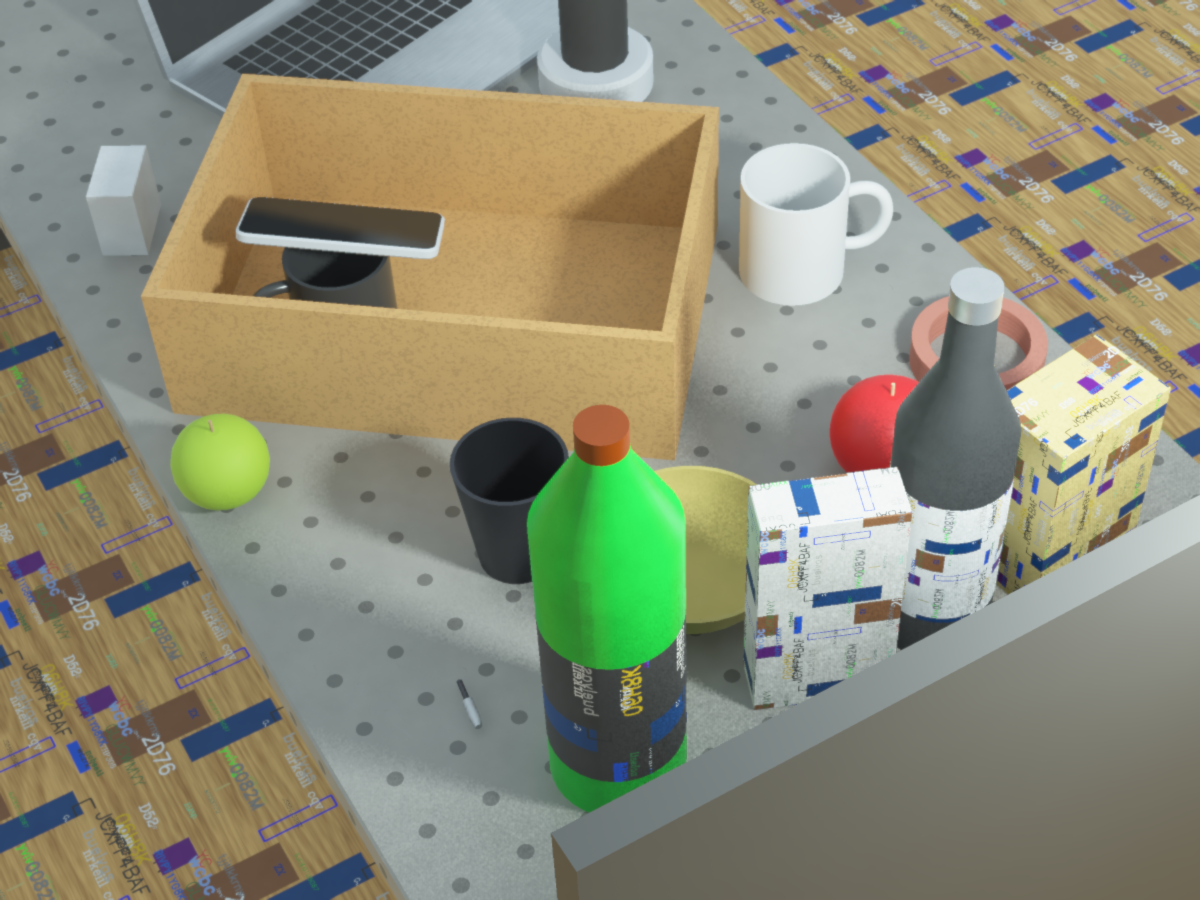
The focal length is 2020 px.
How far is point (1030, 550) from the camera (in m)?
1.32
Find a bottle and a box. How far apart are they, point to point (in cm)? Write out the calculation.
Bottle: pixel (956, 465), depth ≈ 119.9 cm
Box: pixel (123, 200), depth ≈ 159.6 cm
Offset across the image ≈ 62.4 cm
Depth offset = 159.6 − 119.9 = 39.7 cm
Total distance = √(offset across the image² + depth offset²) = √(62.4² + 39.7²) = 74.0 cm
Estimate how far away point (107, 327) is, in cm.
158.3
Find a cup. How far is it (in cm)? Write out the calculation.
Location: (504, 475)
Opposite edges: (479, 558), (520, 418)
Size in the image = √((520 − 479)² + (558 − 418)²) = 146 px
Actual size ≈ 10.0 cm
Distance from the camera = focal length × actual size / size in the image = 2020 × 10.0 / 146 = 138.4 cm
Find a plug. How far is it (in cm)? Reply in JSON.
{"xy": [470, 706], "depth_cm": 131.5}
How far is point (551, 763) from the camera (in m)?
1.27
